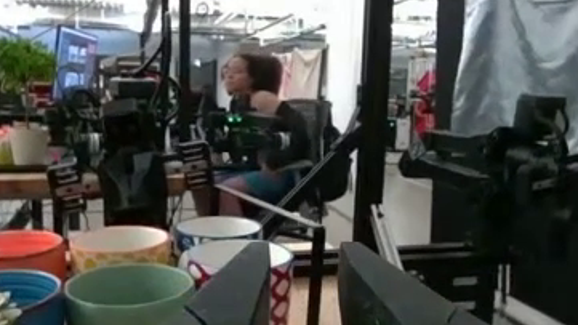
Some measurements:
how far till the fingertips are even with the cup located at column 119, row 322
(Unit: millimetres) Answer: Approximately 165 millimetres.
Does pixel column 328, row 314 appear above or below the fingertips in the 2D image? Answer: Below.
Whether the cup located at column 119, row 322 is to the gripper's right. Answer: nope
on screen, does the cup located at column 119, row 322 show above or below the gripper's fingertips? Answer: Below.
